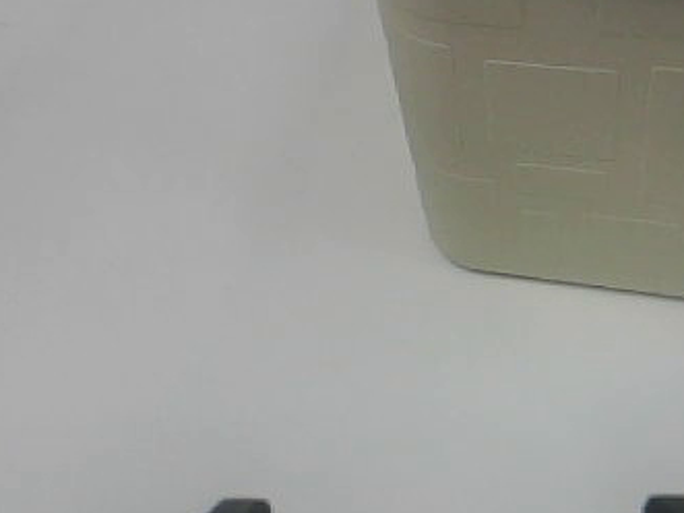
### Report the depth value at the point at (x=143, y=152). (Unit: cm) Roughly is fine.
About 57 cm.

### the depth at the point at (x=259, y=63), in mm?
About 615 mm.

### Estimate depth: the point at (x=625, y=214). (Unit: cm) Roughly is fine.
About 41 cm.

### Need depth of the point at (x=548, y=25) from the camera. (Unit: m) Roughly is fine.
About 0.34 m.

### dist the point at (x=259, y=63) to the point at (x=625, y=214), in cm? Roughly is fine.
About 28 cm.

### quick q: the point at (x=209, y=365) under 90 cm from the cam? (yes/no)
Yes.

